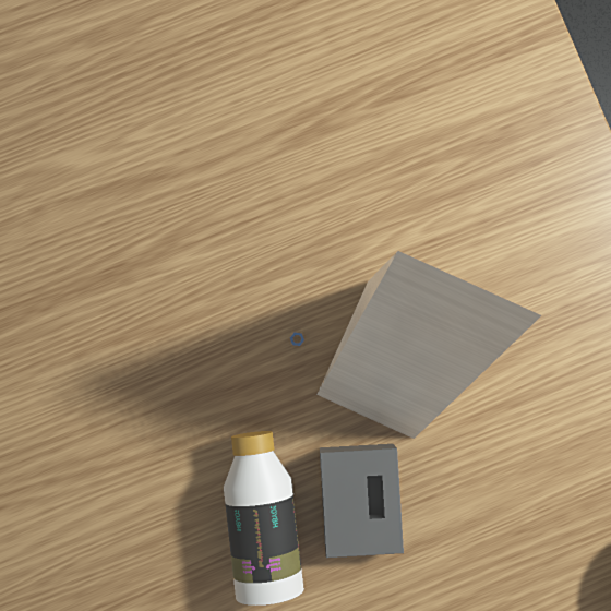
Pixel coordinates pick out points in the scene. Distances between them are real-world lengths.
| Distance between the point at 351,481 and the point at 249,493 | 3.0 in |
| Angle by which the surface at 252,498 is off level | 6° |
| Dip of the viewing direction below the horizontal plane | 87° |
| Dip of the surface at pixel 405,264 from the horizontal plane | 64° |
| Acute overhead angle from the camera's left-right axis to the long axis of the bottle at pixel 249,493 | 83° |
